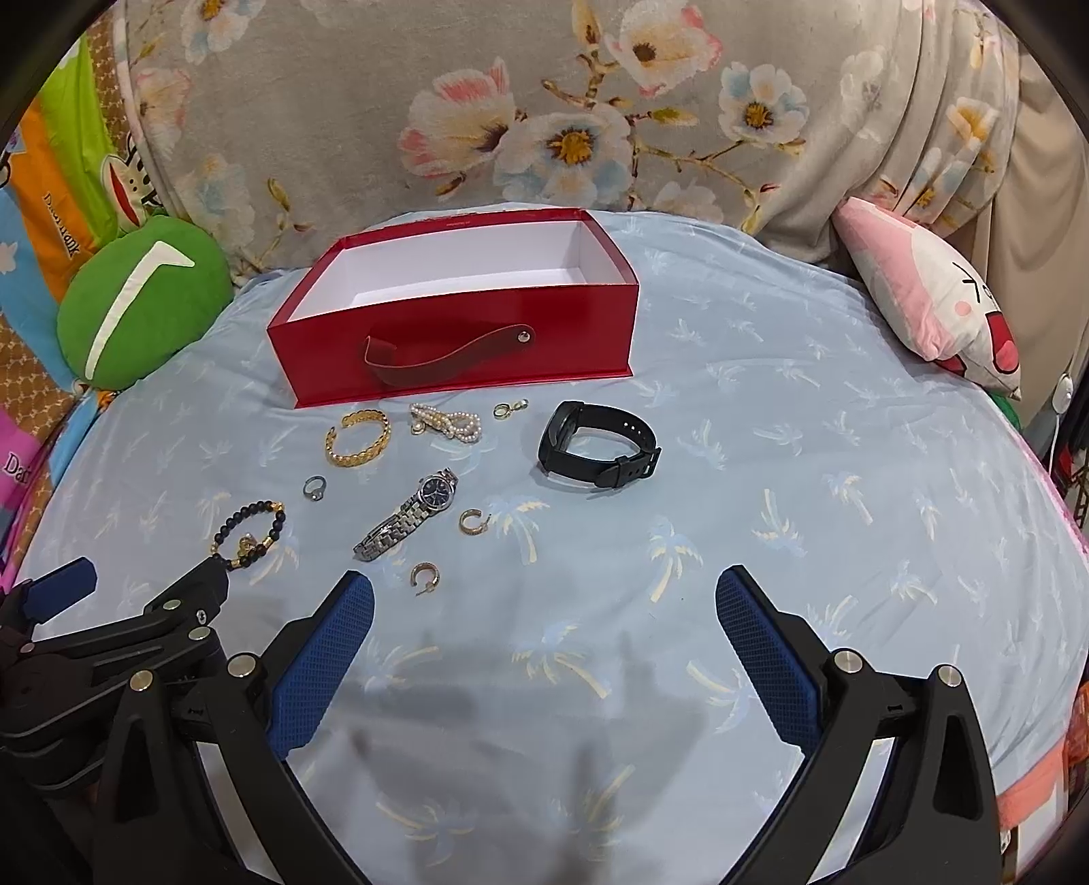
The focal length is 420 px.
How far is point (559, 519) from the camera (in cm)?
27.2
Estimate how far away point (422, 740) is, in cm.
17.5
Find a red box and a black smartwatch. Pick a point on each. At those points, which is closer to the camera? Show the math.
Red box: at (527, 296), depth ~ 31.5 cm
Black smartwatch: at (606, 474), depth ~ 27.5 cm
Comparison: 27.5 < 31.5
Closer: black smartwatch
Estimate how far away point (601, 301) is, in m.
0.33
